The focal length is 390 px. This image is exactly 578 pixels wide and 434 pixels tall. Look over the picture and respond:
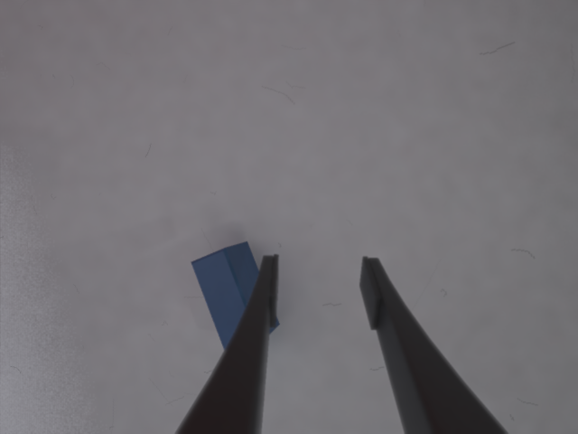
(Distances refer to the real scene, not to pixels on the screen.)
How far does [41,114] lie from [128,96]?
68 mm

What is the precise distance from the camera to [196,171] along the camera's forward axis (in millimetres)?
218

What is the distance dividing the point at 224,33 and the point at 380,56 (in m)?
0.085

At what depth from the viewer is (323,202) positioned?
0.197 meters

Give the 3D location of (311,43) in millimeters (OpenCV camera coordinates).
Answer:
(11, -87, 195)

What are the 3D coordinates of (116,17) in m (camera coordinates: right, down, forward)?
(-0.102, -0.118, 0.228)

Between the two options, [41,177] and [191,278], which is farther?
[41,177]

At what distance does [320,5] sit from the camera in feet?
0.631

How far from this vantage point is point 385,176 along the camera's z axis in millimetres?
188

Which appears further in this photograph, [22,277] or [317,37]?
[22,277]

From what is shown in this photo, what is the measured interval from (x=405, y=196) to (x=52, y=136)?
22.0 cm

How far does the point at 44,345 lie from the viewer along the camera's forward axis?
0.259 metres

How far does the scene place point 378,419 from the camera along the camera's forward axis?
0.640 feet

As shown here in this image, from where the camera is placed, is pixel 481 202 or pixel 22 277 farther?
pixel 22 277

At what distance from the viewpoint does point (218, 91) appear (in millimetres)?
211

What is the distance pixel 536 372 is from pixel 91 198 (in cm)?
25.7

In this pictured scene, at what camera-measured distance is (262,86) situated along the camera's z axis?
0.668ft
